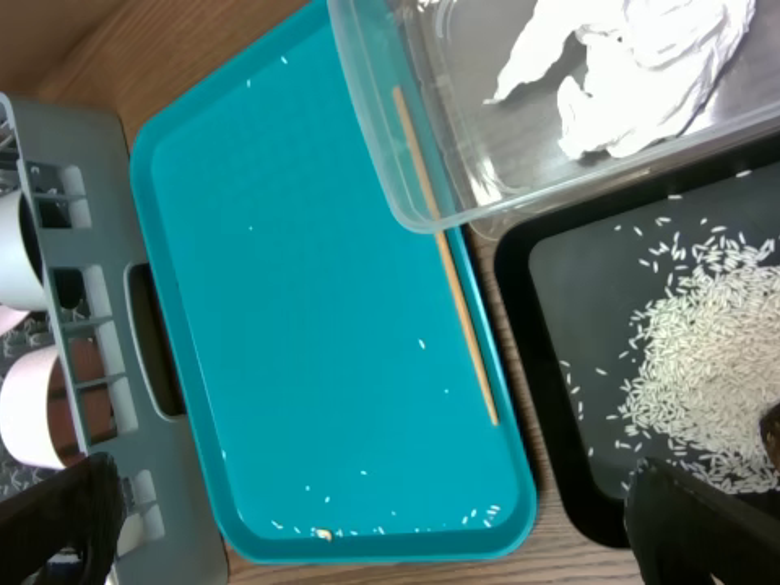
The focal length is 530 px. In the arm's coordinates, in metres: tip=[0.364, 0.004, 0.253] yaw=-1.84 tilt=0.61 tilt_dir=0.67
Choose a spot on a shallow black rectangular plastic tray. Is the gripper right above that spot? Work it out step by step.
Shallow black rectangular plastic tray: pixel (574, 278)
Where the gripper would land: (583, 317)
Offset right in the picture: about -0.006 m
Offset up in the picture: about 0.023 m
Picture right, in the arm's axes = (cos(yaw), sin(yaw)) = (cos(-1.84), sin(-1.84)) = (-0.266, -0.964)
Picture up, in the arm's axes = (-sin(yaw), cos(yaw)) = (0.964, -0.266)
Move = offset right * picture right + offset up * picture up = -0.006 * (-0.266, -0.964) + 0.023 * (0.964, -0.266) = (0.024, 0.000) m
Target = tip + move = (0.364, 0.004) + (0.024, 0.000) = (0.388, 0.004) m
Length of the move = sqrt(0.024^2 + 0.000^2) = 0.024 m
Lined up (within 0.02 m)? 0.024 >= 0.02, so no
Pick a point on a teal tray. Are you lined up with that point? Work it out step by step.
Teal tray: pixel (353, 447)
Where the gripper would land: (583, 317)
Offset right in the picture: about -0.166 m
Offset up in the picture: about -0.115 m
Picture right, in the arm's axes = (cos(yaw), sin(yaw)) = (cos(-1.84), sin(-1.84)) = (-0.266, -0.964)
Picture up, in the arm's axes = (-sin(yaw), cos(yaw)) = (0.964, -0.266)
Move = offset right * picture right + offset up * picture up = -0.166 * (-0.266, -0.964) + (-0.115) * (0.964, -0.266) = (-0.067, 0.191) m
Target = tip + move = (0.364, 0.004) + (-0.067, 0.191) = (0.297, 0.195) m
Length of the move = sqrt((-0.067)^2 + 0.191^2) = 0.202 m
Lined up (within 0.02 m)? 0.202 >= 0.02, so no
